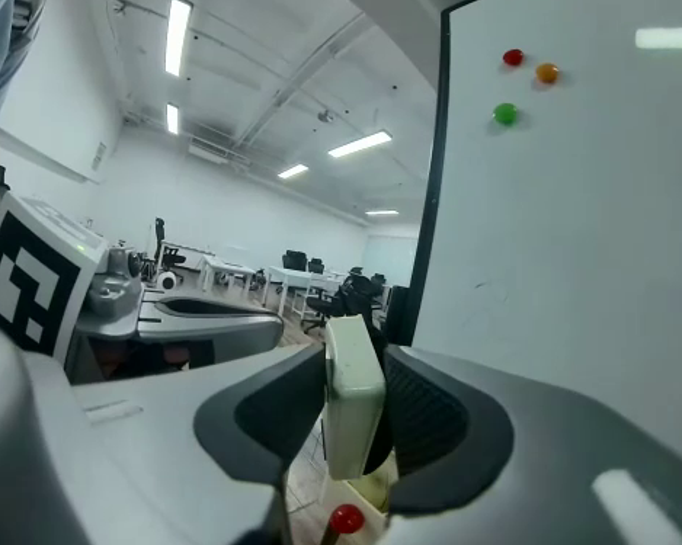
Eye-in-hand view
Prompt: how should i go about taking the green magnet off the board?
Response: grip it by its edges and pull it straight away from the board.

Prompt: what depth is the point at (197, 178) at
I need it in meters.
Response: 4.1 m.

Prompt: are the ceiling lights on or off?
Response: the ceiling lights are on.

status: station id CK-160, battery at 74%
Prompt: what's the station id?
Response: CK-160

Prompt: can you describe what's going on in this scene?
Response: a gripper is holding a pale, block-like object in a big white room. there's a whiteboard with a few round colored magnets on the right, and desks with black office chairs in the background. a black and white marker pattern shows on the left.

